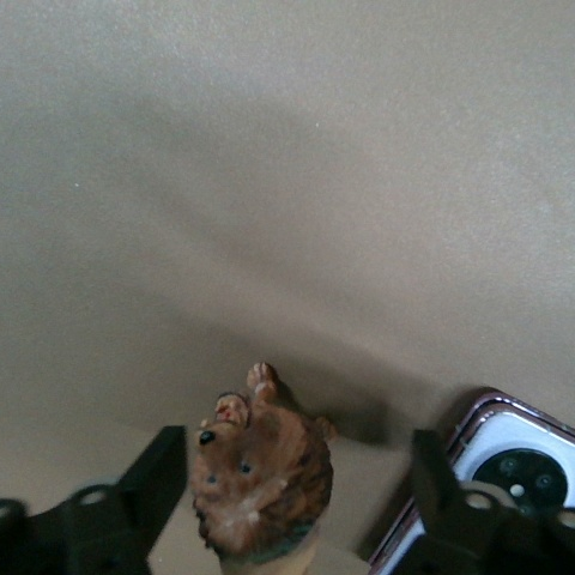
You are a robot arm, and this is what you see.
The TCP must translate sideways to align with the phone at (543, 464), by 78 millimeters to the right.
